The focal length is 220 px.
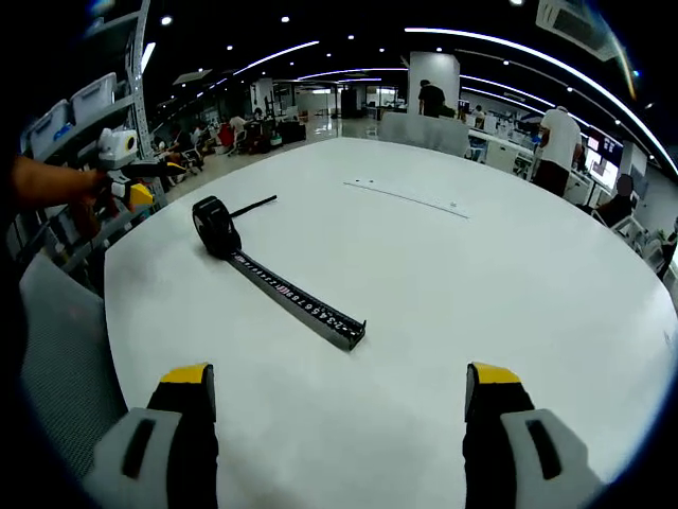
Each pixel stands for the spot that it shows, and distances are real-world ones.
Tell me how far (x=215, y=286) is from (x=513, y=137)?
20.097 ft

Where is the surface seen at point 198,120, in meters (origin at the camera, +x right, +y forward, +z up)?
(-3.854, 4.190, 3.799)

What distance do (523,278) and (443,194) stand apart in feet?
0.94

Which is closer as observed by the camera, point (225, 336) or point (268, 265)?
point (225, 336)

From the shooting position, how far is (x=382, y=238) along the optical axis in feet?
1.11

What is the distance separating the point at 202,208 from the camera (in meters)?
0.28

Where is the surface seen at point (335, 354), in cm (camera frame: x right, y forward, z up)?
(-0.6, 19.6, -8.7)

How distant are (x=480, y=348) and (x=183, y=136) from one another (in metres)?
4.99

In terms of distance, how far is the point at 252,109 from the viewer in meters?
4.82

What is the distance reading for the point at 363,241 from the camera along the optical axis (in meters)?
0.33

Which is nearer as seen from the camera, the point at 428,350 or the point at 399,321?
the point at 428,350

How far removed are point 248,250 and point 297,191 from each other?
22.6 centimetres

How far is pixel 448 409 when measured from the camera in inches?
5.70

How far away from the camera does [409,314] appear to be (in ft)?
0.75

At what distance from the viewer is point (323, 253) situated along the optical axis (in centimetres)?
31.0

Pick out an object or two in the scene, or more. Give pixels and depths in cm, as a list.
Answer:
- case (217, 226): 28.4 cm

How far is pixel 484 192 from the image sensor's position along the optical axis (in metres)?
0.51

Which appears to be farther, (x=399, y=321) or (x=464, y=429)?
(x=399, y=321)
